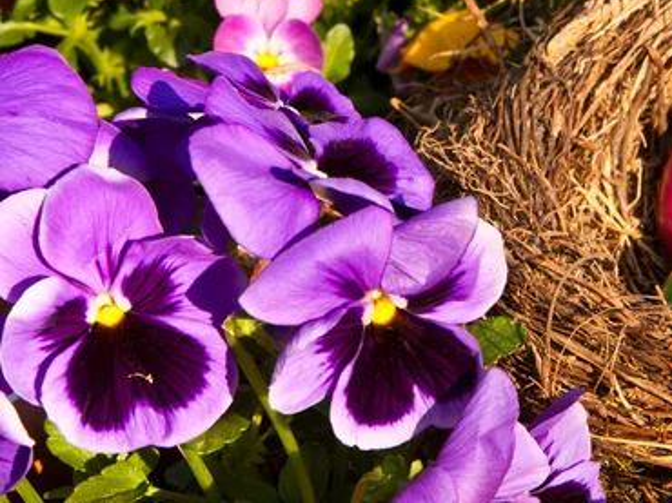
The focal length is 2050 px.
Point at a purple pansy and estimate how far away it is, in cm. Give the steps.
Position in the image: (382, 318)
Opposite edges: (286, 413), (480, 220)
Apparent size = sqrt((480 - 286)^2 + (413 - 220)^2) = 274 px
True size: about 4.7 cm
Distance from the camera = focal length * true size / apparent size = 2050 * 4.7 / 274 = 35.2 cm
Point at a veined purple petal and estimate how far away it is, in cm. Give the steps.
Position in the image: (138, 384)
Opposite edges: (42, 404), (233, 365)
Apparent size = sqrt((233 - 42)^2 + (404 - 365)^2) = 195 px
True size: about 3.3 cm
Distance from the camera = focal length * true size / apparent size = 2050 * 3.3 / 195 = 34.7 cm
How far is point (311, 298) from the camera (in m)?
0.345
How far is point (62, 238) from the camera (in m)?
0.341
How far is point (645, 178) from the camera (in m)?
0.506
